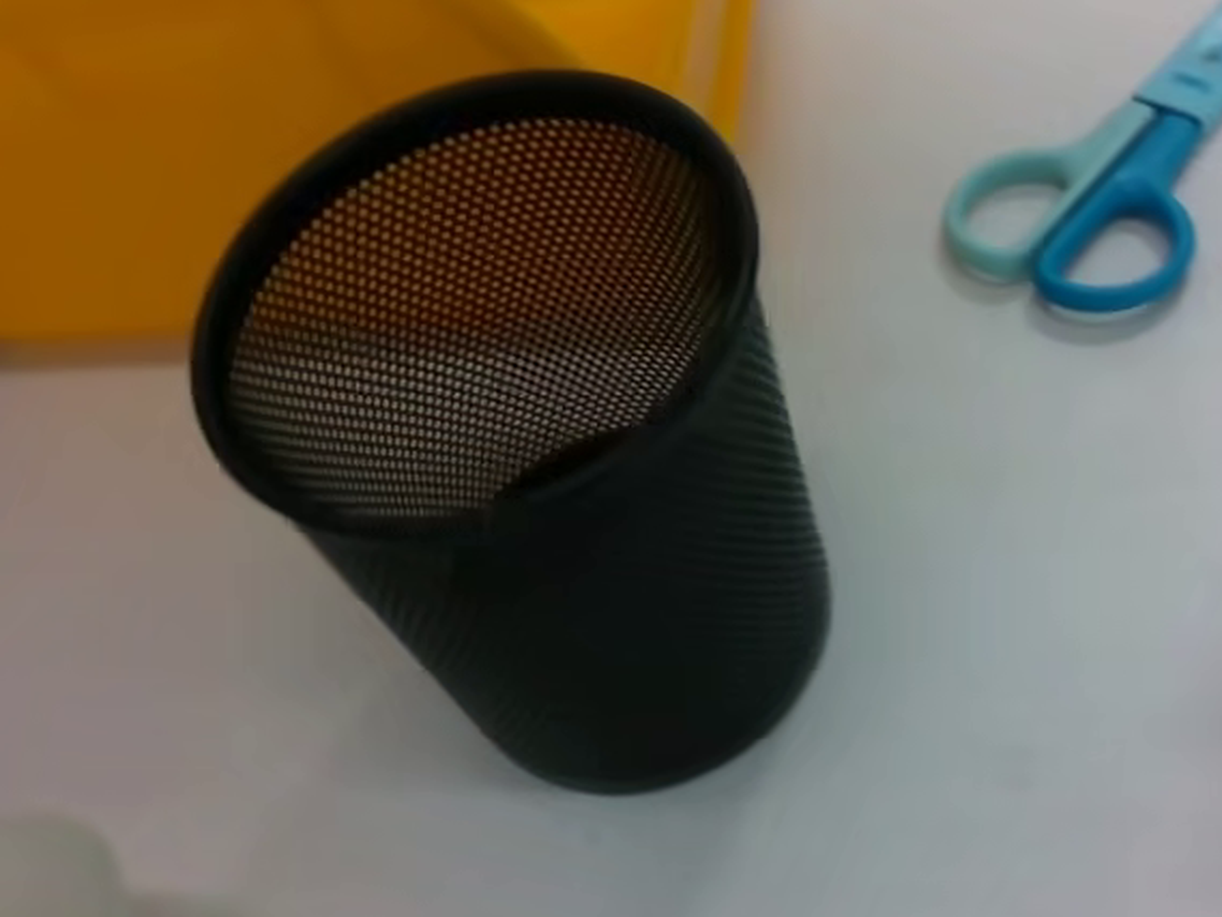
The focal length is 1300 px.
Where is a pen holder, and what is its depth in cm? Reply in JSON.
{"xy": [486, 364], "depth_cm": 25.0}
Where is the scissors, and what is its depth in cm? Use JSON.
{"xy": [1115, 175], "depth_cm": 28.4}
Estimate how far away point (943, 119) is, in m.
0.315
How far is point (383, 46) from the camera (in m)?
0.235
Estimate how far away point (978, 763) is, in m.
0.233
